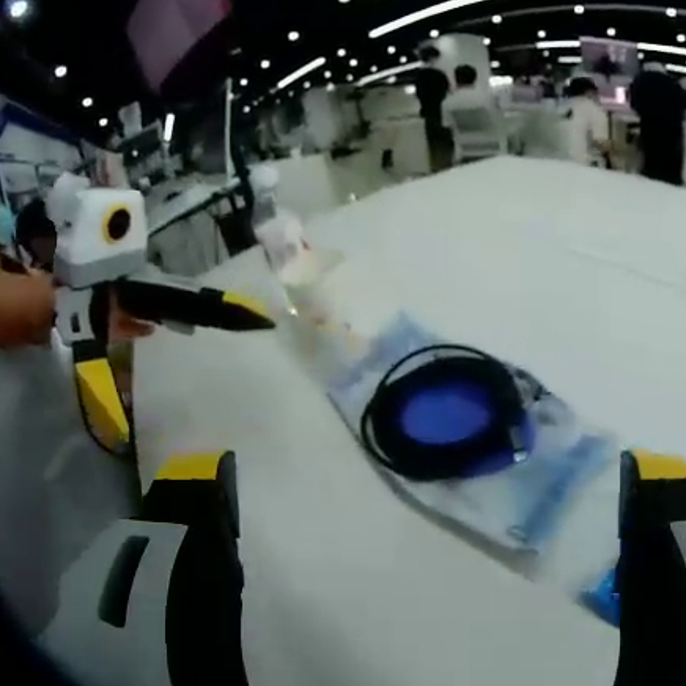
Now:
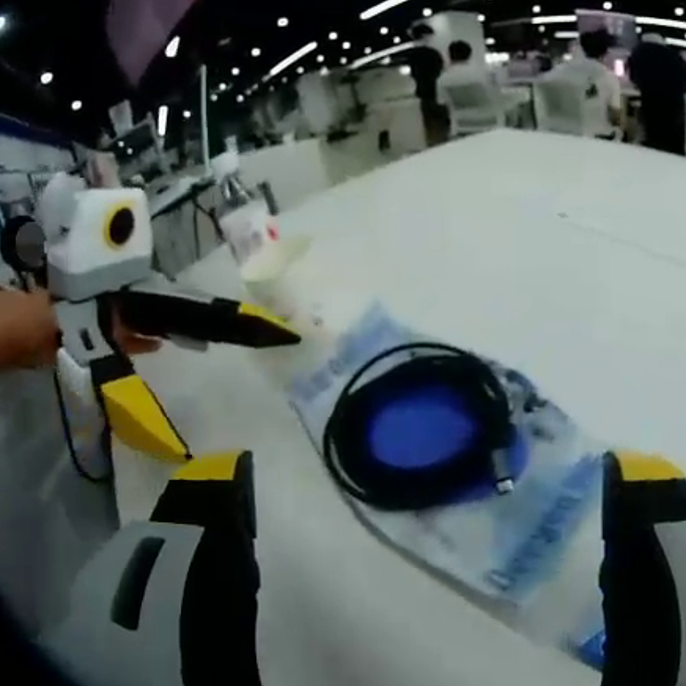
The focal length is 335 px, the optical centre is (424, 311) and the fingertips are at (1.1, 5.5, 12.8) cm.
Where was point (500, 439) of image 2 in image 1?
[514, 420]
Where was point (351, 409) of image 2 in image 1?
[385, 398]
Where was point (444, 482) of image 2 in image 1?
[469, 455]
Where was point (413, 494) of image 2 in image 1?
[442, 466]
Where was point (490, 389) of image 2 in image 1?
[505, 382]
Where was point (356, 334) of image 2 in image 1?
[386, 337]
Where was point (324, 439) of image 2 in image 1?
[362, 423]
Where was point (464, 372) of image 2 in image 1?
[483, 369]
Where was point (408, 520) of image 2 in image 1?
[438, 487]
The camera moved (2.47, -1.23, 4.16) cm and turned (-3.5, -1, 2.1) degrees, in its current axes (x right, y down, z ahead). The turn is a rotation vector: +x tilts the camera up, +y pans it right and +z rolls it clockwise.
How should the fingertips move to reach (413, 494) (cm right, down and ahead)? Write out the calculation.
Match in image 1: (442, 466)
Lens distortion: too large to triangulate
Estimated depth ≈ 15.4 cm
Right of the camera ≈ -0.6 cm
Down from the camera ≈ 9.5 cm
From the fingertips = (right, down, depth) - fingertips = (-0.6, 9.5, 15.4) - (1.1, 5.5, 12.8) = (-1.7, 4.0, 2.6) cm
Is that point where the fingertips would close? no
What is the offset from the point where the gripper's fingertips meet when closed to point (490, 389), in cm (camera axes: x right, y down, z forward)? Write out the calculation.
Match in image 1: (505, 382)
Lens distortion: small
With the camera's turn undone = (505, 382) rotated by (3.5, 1, -2.1) degrees = (512, 358)
Parallax in y = 358 - 389 = -31 px
Pixels from centre = 358 - 311 = 47 px
Depth = (focal length · move down - pixels from centre · move ahead) / parallax = (335 · (-1.23) - 47 · 4.16) / (-31) = (-412.05 - 195.52) / (-31) = -607.57 / (-31) = 19.6 cm
Right of the camera ≈ 4.0 cm
Down from the camera ≈ 4.7 cm
From the fingertips = (right, down, depth) - fingertips = (4.0, 4.7, 19.6) - (1.1, 5.5, 12.8) = (2.9, -0.8, 6.8) cm
Is that point where the fingertips would close? no
